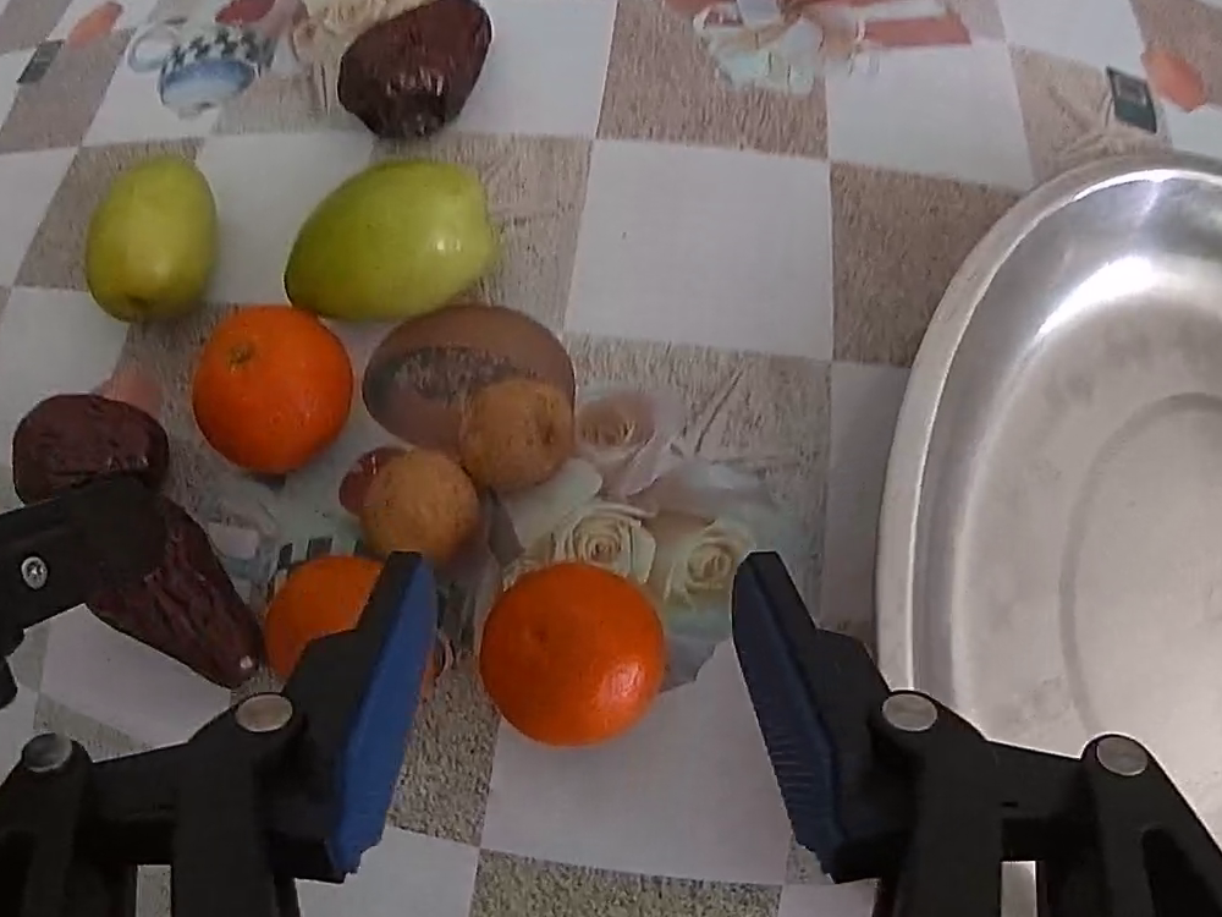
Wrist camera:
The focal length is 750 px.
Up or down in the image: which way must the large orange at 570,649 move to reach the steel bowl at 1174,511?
up
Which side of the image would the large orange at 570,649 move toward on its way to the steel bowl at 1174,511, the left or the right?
right
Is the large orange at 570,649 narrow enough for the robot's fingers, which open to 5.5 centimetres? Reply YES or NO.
YES
